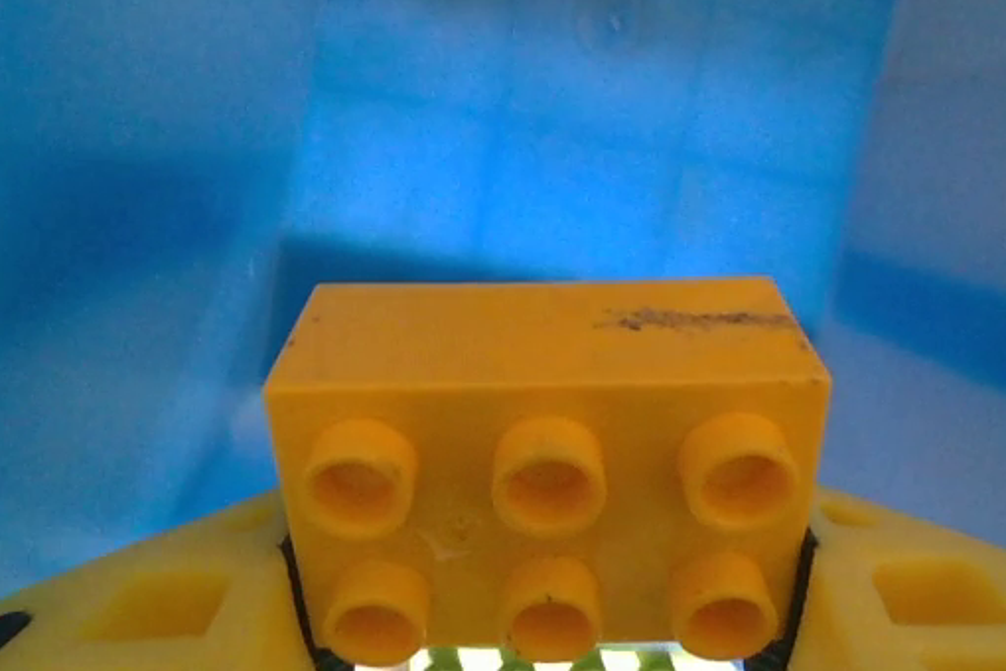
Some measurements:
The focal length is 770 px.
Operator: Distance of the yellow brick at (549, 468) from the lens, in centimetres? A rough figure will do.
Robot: 7
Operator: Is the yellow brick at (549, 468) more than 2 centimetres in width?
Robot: Yes.
